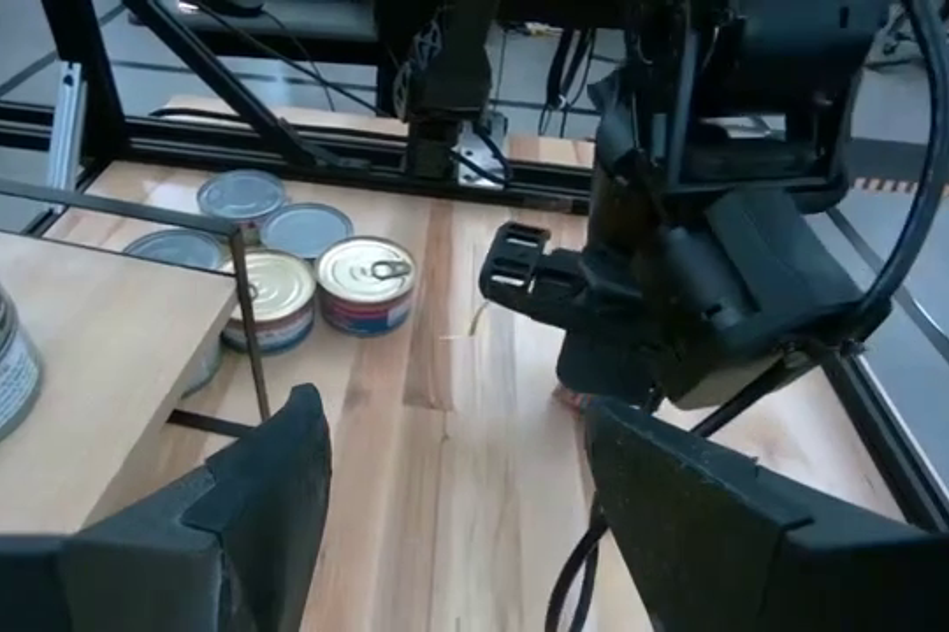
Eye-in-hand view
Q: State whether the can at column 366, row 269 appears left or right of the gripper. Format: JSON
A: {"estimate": "left"}
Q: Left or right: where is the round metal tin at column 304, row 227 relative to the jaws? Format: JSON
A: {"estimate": "left"}
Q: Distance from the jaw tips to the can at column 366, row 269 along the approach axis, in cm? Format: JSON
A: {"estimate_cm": 36.5}
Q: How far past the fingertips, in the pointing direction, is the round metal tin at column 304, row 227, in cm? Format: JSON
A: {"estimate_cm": 42.7}
